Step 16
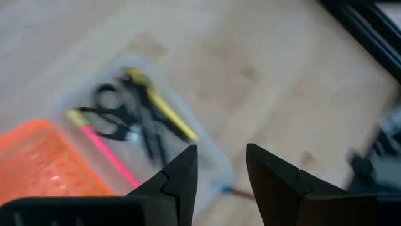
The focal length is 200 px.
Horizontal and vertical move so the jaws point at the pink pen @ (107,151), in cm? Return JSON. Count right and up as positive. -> {"right_cm": -13.8, "up_cm": -8.3}
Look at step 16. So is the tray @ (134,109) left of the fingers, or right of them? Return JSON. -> {"result": "left"}
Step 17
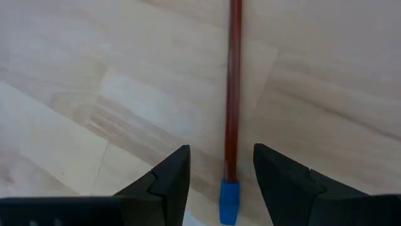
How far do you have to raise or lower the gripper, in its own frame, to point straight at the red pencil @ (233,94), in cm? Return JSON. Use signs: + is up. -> {"up_cm": 2.5}
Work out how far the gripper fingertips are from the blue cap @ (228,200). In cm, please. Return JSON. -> {"result_cm": 3.2}
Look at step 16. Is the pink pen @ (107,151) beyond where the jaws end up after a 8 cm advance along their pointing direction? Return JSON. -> {"result": true}
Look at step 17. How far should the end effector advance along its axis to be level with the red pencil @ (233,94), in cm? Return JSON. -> {"result_cm": 2.2}
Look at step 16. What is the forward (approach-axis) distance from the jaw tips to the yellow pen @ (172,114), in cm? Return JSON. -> {"result_cm": 17.4}
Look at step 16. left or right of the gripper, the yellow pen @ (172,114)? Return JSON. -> {"result": "left"}
